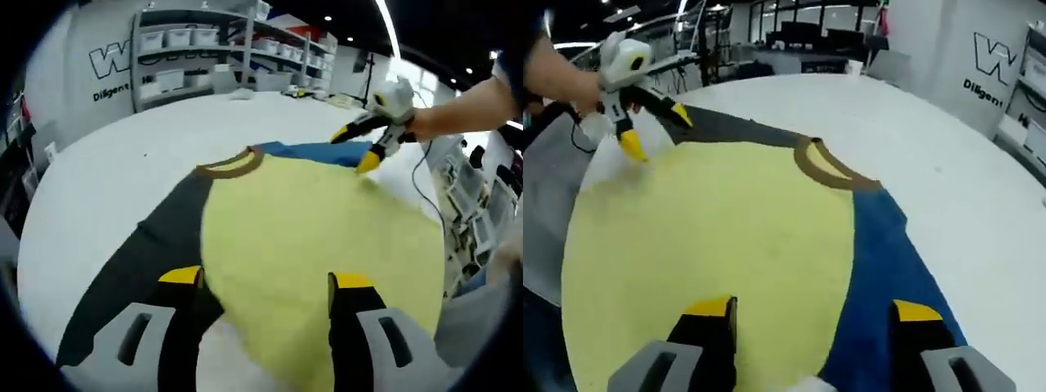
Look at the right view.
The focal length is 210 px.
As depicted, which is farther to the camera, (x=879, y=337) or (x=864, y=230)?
(x=864, y=230)

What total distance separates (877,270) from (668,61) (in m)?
0.909

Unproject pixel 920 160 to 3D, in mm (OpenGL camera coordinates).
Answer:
(237, 67, -309)

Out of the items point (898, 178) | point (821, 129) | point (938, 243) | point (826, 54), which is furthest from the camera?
point (826, 54)

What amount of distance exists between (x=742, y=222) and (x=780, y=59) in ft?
8.322

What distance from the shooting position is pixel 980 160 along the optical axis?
34.7 centimetres

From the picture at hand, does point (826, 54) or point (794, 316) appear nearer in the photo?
point (794, 316)

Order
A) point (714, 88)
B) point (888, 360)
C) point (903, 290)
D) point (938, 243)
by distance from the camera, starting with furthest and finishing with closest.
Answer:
point (714, 88) → point (938, 243) → point (903, 290) → point (888, 360)

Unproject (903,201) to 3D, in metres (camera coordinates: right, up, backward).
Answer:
(0.148, -0.006, -0.232)

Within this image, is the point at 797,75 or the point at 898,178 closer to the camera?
the point at 898,178

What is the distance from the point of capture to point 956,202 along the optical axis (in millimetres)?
233

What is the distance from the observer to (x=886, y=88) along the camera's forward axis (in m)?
0.751

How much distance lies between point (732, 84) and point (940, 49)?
2.394 metres

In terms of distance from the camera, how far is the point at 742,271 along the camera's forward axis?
168 mm

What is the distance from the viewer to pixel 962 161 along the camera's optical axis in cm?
32.7

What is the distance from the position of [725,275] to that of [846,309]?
104 mm

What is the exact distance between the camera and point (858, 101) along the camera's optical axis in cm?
52.2

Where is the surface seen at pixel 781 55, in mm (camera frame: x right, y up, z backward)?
(-90, 1665, -2073)

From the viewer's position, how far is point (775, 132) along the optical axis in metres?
0.346

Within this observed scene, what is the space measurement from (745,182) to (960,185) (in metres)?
0.345

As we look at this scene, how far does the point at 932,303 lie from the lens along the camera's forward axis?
134 millimetres

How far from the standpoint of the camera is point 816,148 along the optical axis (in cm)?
30.7

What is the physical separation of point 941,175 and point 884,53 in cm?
231.1
